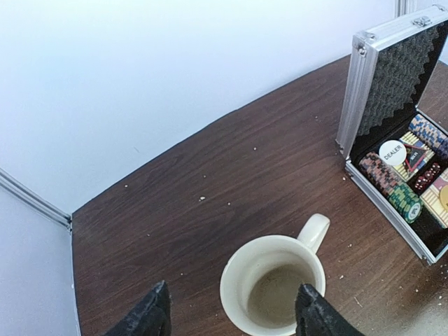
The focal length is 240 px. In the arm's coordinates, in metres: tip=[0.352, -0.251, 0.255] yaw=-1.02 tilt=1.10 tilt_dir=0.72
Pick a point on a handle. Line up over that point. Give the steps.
Handle: at (313, 232)
Where the gripper would land: (282, 315)
Error right in the image ≈ 0.045 m
Error up in the image ≈ 0.071 m
Image right, in the arm's axes = (cos(yaw), sin(yaw)) = (cos(-1.02), sin(-1.02)) = (0.523, -0.852)
Image up, in the arm's axes = (-sin(yaw), cos(yaw)) = (0.852, 0.523)
Move = error right · image right + error up · image up = 0.045 · (0.523, -0.852) + 0.071 · (0.852, 0.523) = (0.084, -0.001) m
Target = tip + move = (0.352, -0.251) + (0.084, -0.001) = (0.436, -0.252) m
Length of the move = √(0.084² + (-0.001)²) = 0.084 m
Lined up before the move (within 0.02 m)? 0.084 ≥ 0.02, so no
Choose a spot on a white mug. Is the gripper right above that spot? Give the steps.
White mug: at (264, 273)
Where the gripper would land: (282, 315)
Error right in the image ≈ -0.014 m
Error up in the image ≈ 0.051 m
Image right, in the arm's axes = (cos(yaw), sin(yaw)) = (cos(-1.02), sin(-1.02)) = (0.523, -0.852)
Image up, in the arm's axes = (-sin(yaw), cos(yaw)) = (0.852, 0.523)
Move = error right · image right + error up · image up = -0.014 · (0.523, -0.852) + 0.051 · (0.852, 0.523) = (0.036, 0.039) m
Target = tip + move = (0.352, -0.251) + (0.036, 0.039) = (0.388, -0.212) m
Length of the move = √(0.036² + 0.039²) = 0.053 m
Lined up (within 0.02 m)? 0.053 ≥ 0.02, so no
